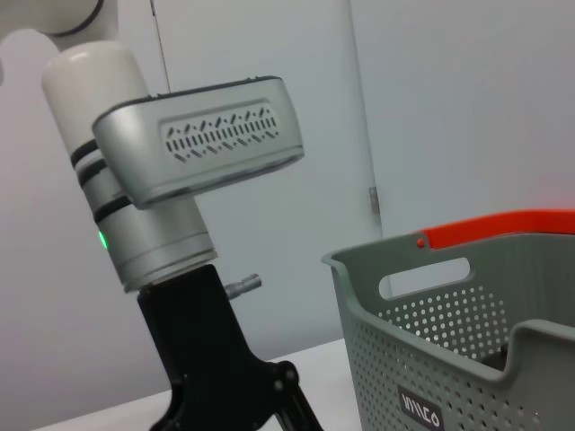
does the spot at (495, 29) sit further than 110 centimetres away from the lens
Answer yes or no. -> No
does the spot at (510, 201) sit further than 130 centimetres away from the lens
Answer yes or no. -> No
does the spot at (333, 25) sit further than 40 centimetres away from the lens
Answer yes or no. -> Yes
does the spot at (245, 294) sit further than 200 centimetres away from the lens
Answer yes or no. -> No
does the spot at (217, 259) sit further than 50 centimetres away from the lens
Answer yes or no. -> Yes
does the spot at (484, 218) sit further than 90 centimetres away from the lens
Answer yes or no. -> No
